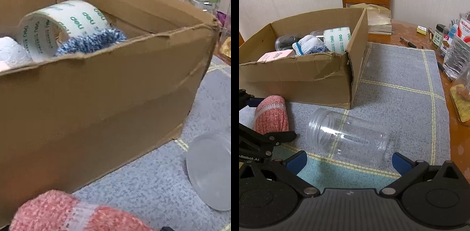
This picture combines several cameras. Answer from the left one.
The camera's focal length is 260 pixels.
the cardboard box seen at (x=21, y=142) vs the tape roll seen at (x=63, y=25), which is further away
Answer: The tape roll.
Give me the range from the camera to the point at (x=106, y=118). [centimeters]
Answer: 13.1 cm.
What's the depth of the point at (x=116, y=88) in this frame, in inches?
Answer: 4.8 in.
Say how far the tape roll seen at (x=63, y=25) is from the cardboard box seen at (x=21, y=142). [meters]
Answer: 0.123 m.
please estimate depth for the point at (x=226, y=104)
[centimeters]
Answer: 27.3 cm.
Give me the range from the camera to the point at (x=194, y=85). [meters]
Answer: 0.180 m.
